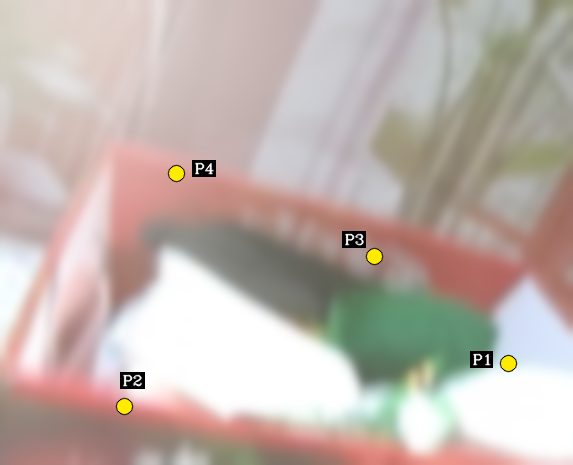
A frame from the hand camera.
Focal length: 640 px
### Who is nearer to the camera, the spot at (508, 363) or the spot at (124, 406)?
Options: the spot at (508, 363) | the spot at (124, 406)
the spot at (124, 406)

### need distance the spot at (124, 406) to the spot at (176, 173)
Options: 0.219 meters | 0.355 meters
0.219 meters

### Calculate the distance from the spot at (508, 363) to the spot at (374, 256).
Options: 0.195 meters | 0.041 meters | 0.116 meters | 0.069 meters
0.116 meters

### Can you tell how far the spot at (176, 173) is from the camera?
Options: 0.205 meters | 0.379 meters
0.379 meters

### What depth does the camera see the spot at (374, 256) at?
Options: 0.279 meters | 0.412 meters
0.412 meters

